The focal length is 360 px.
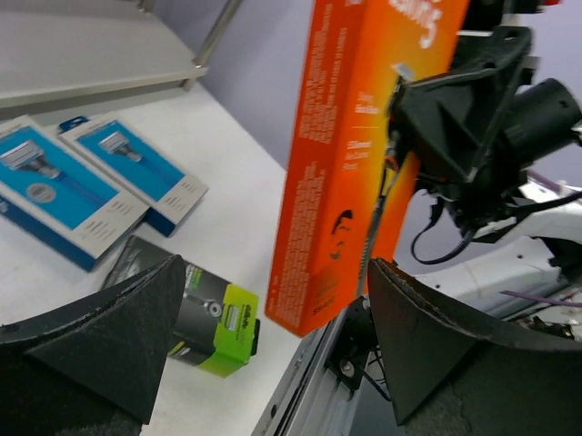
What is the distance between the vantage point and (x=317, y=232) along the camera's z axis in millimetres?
153

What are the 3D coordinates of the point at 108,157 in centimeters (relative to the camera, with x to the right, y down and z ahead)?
(-24.8, -8.9, 48.9)

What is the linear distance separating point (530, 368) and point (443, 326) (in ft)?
0.095

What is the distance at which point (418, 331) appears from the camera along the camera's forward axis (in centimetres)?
9.2

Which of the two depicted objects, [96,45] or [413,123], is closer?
[413,123]

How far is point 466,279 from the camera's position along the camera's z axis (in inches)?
20.26

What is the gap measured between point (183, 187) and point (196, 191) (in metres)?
0.023

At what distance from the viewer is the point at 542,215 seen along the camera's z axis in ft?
1.179

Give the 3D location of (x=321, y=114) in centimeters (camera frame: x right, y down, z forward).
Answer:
(1.3, -4.2, 14.0)

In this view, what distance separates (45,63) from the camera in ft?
1.573

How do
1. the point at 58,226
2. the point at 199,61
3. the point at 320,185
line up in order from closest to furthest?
the point at 320,185 < the point at 58,226 < the point at 199,61

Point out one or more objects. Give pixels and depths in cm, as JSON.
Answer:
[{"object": "pack", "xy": [355, 163], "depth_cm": 15.4}]

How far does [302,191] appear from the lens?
6.00 inches

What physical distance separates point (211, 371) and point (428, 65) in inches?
15.50

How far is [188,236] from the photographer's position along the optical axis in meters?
0.541

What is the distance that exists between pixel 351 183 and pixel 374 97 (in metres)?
0.036

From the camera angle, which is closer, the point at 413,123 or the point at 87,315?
the point at 87,315

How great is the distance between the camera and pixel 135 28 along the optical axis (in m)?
0.674
